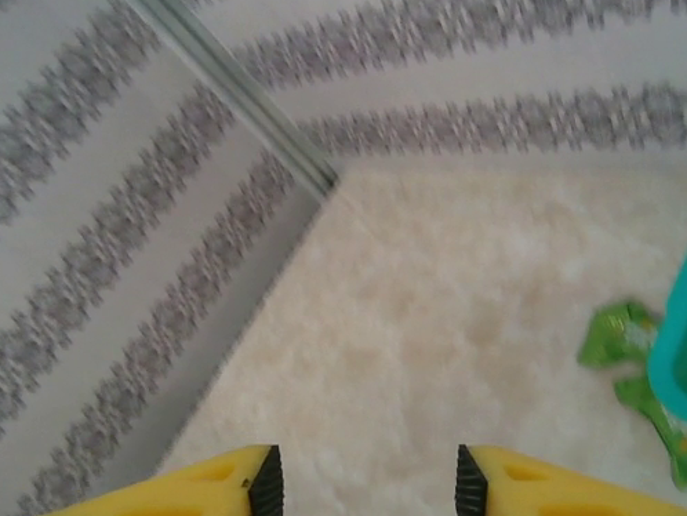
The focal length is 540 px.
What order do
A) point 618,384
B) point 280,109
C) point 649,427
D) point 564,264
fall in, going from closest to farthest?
point 649,427
point 618,384
point 564,264
point 280,109

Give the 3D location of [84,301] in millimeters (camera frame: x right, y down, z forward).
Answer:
(-314, 53, 670)

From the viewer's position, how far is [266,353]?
69.8 cm

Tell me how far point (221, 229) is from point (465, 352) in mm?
412

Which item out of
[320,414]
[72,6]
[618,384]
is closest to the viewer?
[618,384]

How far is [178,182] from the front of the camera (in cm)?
73.0

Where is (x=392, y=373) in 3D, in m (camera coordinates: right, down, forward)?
(0.051, 0.119, 0.557)

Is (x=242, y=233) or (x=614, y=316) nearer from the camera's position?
(x=614, y=316)

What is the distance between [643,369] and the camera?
0.41 m

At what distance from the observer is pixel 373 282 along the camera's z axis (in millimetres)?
656

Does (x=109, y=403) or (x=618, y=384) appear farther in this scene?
(x=109, y=403)

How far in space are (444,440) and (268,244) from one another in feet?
1.48

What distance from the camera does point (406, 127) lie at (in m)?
0.66

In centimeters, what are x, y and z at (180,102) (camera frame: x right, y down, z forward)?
(-21.2, -20.2, 71.7)

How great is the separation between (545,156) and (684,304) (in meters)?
0.29

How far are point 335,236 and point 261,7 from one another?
0.985ft

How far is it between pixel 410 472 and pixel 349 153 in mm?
467

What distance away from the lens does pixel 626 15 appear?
39.2 centimetres

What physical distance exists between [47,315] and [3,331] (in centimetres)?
4.7

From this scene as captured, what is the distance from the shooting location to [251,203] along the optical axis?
0.81 meters

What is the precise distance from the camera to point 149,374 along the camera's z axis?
733mm

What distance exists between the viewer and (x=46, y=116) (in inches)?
24.39
